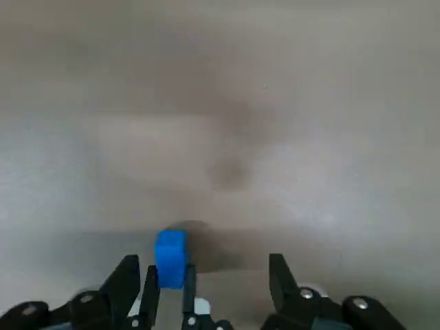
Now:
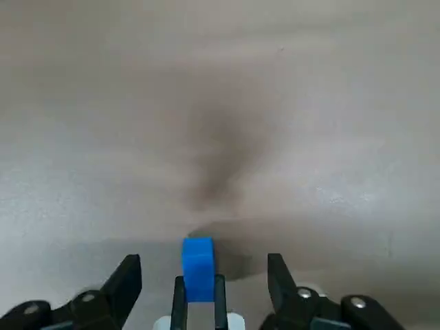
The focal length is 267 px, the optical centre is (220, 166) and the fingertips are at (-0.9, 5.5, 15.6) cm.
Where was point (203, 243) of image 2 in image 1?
[176, 236]
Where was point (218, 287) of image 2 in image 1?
[189, 276]
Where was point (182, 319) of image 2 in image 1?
[153, 304]
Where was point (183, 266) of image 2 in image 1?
[156, 256]
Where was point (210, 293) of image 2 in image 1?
[180, 280]
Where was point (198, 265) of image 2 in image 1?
[171, 256]
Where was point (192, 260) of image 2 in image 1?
[166, 252]
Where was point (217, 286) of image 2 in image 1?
[189, 275]
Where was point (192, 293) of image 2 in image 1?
[164, 281]
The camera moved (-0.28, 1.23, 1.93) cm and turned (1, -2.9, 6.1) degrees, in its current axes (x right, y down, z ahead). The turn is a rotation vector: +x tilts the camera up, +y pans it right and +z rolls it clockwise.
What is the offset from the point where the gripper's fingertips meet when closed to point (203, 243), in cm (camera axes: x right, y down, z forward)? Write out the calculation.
Same point in image 1: (176, 236)
Lens distortion: small
With the camera's turn undone = (176, 236) rotated by (-1, 2.9, -6.1) degrees = (197, 244)
Shift in x = 197 − 203 = -6 px, too small to triangulate
Depth ≈ 16.2 cm
Right of the camera = (x − centre x) × depth ÷ focal length = (203 − 220) × 16.2 ÷ 267 = -1.0 cm
Down from the camera = (y − centre y) × depth ÷ focal length = (243 − 166) × 16.2 ÷ 267 = 4.7 cm
Offset = (right, down, depth) − fingertips = (-1.0, 4.7, 16.2) − (-0.9, 5.5, 15.6) = (-0.1, -0.8, 0.6) cm
Would closing now pinch that exact spot? maybe
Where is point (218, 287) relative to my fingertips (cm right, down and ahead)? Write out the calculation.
Same point in image 1: (189, 276)
Lens distortion: small
With the camera's turn undone = (189, 276) rotated by (-1, 2.9, -6.1) degrees = (215, 283)
Shift in y = 283 − 287 = -4 px, too small to triangulate
Depth ≈ 15.6 cm
Right of the camera ≈ -0.2 cm
Down from the camera ≈ 7.2 cm
Offset = (right, down, depth) − fingertips = (-0.2, 7.2, 15.6) − (-0.9, 5.5, 15.6) = (0.7, 1.7, 0.0) cm
Would closing now pinch that exact spot? maybe
